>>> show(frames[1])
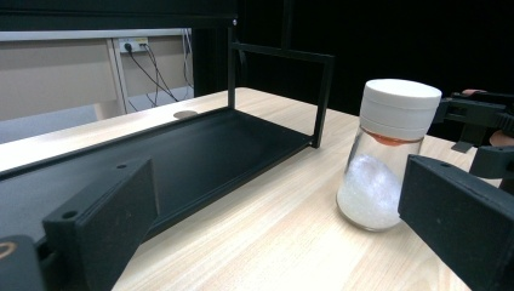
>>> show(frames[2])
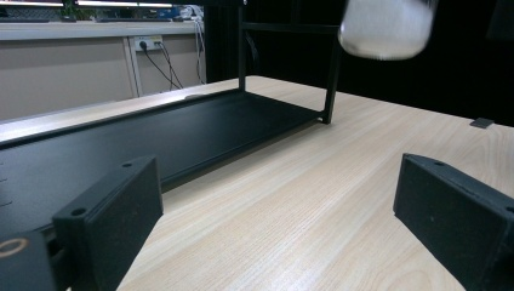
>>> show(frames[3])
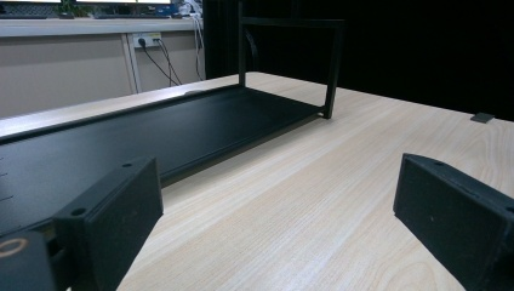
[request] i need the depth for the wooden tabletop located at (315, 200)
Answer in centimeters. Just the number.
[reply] 24.0
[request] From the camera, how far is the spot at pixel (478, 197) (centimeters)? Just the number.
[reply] 6.6
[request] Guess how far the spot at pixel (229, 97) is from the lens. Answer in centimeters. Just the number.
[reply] 49.3
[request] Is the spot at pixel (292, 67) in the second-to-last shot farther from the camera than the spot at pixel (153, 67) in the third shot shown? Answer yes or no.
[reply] No.
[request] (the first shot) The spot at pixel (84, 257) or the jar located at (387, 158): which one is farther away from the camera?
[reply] jar located at (387, 158)
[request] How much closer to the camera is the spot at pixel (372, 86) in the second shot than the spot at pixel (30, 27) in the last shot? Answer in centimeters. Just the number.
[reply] 27.9
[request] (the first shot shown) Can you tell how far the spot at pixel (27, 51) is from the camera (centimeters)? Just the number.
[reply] 124.1
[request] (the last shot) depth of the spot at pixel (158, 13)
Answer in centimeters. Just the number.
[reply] 188.2
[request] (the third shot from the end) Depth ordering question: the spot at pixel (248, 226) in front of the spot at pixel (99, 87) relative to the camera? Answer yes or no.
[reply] Yes.
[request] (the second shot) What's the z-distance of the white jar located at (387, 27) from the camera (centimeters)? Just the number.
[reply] 18.9
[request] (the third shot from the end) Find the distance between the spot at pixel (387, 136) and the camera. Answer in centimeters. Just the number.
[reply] 21.9
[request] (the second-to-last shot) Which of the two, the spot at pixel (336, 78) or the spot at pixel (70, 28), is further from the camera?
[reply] spot at pixel (70, 28)
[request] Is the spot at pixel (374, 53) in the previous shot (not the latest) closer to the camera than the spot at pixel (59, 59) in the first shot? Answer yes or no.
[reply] Yes.
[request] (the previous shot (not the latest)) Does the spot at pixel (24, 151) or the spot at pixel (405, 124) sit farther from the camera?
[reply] spot at pixel (405, 124)
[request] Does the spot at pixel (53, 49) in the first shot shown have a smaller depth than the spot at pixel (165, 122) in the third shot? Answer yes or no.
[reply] No.
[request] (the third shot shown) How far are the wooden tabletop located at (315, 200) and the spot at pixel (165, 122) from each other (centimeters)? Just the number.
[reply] 25.4
